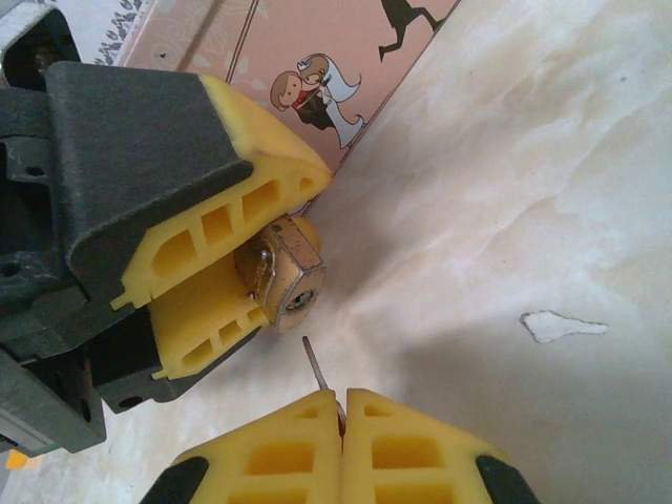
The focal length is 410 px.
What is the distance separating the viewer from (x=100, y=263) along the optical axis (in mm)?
72

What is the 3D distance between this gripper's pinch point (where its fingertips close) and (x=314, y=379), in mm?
45

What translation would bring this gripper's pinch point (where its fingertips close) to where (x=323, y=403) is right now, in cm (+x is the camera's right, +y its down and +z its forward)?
(-0.3, -0.6, -1.1)

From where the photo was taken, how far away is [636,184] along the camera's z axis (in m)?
0.08

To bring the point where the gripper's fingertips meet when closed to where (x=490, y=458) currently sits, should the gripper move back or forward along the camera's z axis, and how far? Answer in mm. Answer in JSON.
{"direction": "back", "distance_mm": 30}

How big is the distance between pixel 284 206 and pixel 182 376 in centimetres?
5.7

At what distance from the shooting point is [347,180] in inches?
6.56

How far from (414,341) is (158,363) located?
0.219 ft

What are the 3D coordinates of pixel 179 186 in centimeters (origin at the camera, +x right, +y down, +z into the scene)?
(-2.9, -1.3, 7.6)

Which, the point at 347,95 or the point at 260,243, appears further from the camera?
the point at 347,95

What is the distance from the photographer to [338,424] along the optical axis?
74 mm

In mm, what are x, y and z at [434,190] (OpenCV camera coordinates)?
(30, -20, 127)

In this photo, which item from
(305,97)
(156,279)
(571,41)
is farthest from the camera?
(305,97)

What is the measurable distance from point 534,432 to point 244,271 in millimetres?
80

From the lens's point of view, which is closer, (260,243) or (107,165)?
(107,165)

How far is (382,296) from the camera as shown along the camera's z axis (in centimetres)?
12.7

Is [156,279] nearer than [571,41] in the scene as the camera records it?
Yes

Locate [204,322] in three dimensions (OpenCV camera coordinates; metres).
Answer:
(-0.035, 0.018, 0.111)

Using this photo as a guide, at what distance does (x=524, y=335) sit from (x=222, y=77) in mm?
122

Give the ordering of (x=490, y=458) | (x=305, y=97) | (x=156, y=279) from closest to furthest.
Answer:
(x=490, y=458) → (x=156, y=279) → (x=305, y=97)

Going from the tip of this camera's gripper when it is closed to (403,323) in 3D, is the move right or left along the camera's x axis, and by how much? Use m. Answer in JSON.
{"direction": "right", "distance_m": 0.018}

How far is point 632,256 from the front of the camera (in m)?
0.08

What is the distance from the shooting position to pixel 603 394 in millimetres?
75

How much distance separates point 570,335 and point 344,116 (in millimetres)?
116

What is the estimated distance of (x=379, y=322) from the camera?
0.408 feet

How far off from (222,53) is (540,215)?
109 millimetres

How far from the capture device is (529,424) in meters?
0.08
